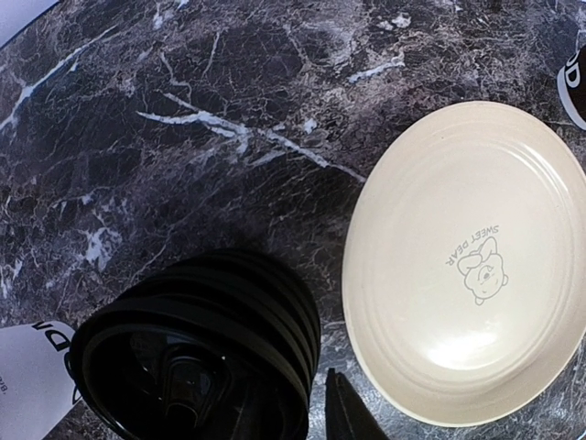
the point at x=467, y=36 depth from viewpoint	7.1 inches.
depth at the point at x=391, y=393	5.8 inches.
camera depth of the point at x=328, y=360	7.0 inches.
